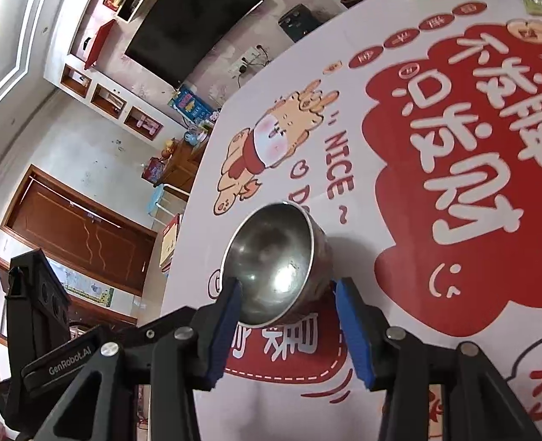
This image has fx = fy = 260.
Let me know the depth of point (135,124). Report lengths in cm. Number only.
231.7
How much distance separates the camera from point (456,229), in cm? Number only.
15.5
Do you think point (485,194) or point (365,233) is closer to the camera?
point (485,194)
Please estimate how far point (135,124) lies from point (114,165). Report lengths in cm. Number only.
119.1
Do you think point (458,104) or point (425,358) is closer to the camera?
point (425,358)
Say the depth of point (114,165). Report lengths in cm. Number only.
316.1
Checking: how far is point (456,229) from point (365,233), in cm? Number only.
8.1
